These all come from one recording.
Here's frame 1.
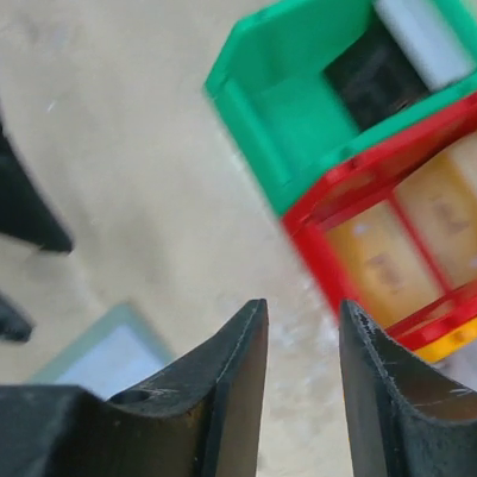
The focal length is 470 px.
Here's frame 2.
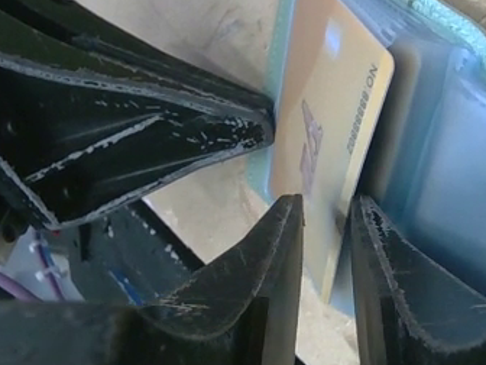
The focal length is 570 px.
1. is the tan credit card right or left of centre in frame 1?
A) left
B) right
B
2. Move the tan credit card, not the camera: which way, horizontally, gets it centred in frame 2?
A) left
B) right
A
